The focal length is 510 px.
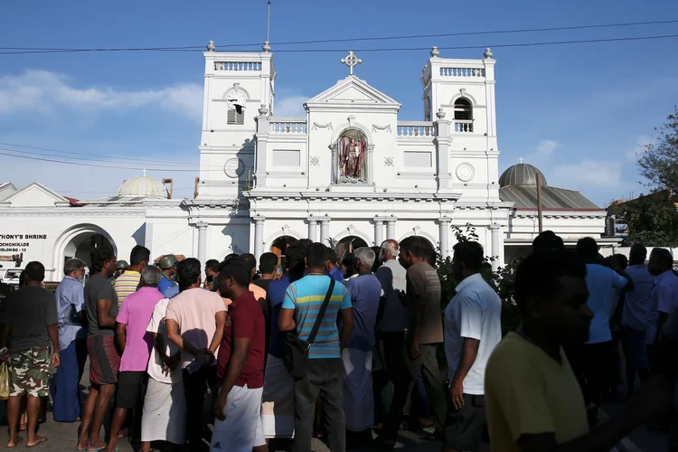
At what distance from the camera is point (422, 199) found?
86.0 ft

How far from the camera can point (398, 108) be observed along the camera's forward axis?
2711 centimetres

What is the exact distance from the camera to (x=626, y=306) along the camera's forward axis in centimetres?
772

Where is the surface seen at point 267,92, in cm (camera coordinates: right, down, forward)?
(-416, -772, 2964)

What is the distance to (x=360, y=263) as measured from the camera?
616 cm

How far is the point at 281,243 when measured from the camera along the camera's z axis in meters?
27.1

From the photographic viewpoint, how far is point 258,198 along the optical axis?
2588cm

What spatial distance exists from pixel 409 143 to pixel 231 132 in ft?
33.0

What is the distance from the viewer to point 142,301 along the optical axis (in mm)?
5699

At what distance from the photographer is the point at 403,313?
6039mm

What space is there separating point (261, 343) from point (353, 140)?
74.4 feet

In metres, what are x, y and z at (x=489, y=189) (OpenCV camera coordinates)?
(8.55, -2.08, 29.06)

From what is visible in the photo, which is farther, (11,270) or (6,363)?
(11,270)

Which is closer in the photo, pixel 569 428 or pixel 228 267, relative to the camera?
pixel 569 428

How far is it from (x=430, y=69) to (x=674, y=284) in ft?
84.4

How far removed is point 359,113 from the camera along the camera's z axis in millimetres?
27109

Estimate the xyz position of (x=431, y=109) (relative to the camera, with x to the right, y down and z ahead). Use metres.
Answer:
(5.45, -6.84, 30.12)

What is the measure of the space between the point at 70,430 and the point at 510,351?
6.54 metres

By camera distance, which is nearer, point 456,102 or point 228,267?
point 228,267

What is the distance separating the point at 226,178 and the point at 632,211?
89.2ft

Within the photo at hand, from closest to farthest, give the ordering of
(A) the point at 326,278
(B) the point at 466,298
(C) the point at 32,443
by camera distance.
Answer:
(B) the point at 466,298, (A) the point at 326,278, (C) the point at 32,443

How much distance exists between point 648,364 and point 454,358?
185 inches

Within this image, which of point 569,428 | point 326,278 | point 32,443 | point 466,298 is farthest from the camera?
point 32,443
